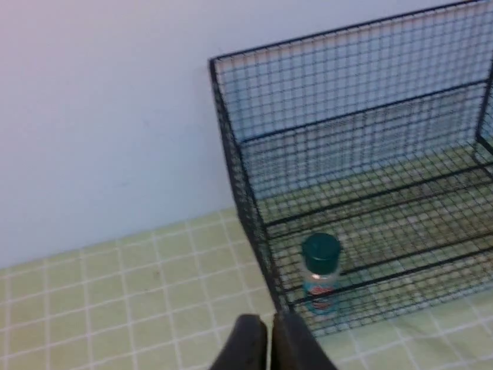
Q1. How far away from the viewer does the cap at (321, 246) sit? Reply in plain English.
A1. It's 50.5 cm away.

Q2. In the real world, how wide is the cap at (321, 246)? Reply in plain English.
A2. Something like 3.5 cm.

